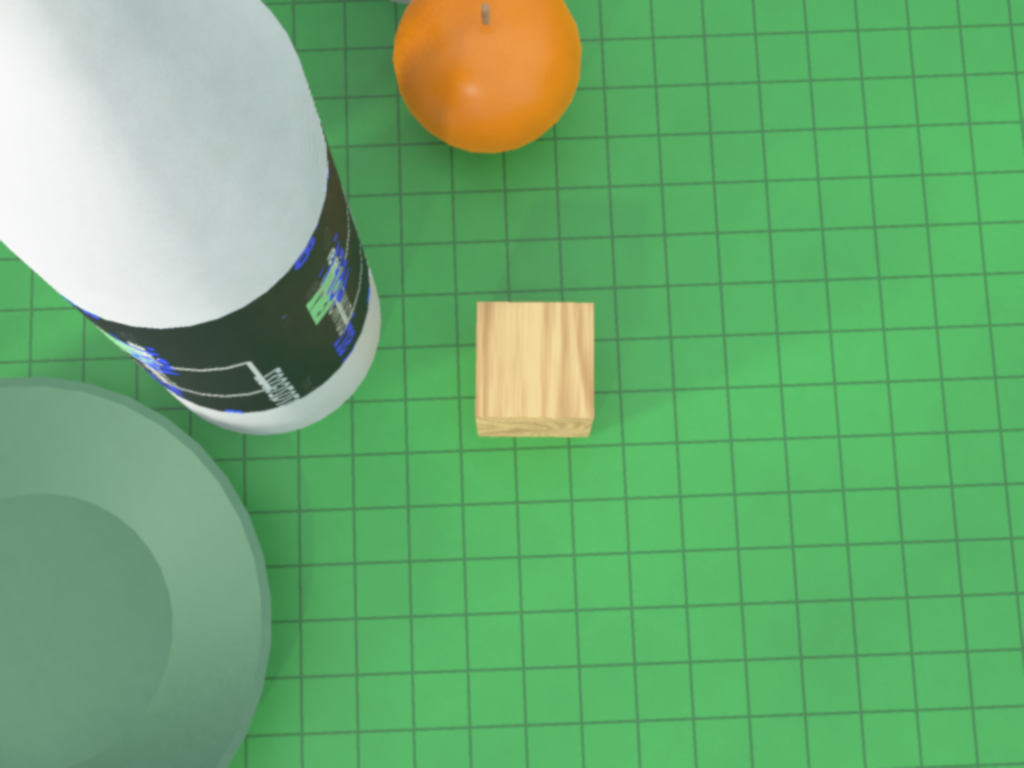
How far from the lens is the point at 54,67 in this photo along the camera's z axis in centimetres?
27.3

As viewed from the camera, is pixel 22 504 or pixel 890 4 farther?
pixel 890 4

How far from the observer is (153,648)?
49.5 cm

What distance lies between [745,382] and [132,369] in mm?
201

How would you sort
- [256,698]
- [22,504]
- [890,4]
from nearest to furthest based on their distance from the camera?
[256,698]
[22,504]
[890,4]

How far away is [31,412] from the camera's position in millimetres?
495

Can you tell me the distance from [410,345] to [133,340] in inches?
5.74

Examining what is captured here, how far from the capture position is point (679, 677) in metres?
0.497

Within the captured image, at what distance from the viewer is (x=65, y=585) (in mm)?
499

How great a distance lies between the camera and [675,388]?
20.30 inches

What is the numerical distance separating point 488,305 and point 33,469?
0.155 meters

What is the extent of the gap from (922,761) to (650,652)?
9.1 centimetres

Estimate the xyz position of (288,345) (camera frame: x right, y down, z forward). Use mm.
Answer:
(-59, -10, 417)

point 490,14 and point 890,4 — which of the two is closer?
point 490,14

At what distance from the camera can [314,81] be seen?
53.7 centimetres

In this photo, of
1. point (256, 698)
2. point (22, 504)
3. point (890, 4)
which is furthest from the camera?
point (890, 4)

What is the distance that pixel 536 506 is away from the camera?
1.667 feet

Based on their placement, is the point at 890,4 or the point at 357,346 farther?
the point at 890,4

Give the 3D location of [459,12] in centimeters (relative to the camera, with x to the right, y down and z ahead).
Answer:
(-1.6, -11.4, 48.3)

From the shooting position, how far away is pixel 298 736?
1.620 feet

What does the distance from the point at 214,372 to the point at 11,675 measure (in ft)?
0.477

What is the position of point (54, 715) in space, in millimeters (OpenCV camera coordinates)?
(-143, 103, 491)

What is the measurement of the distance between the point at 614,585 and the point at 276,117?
22.8cm
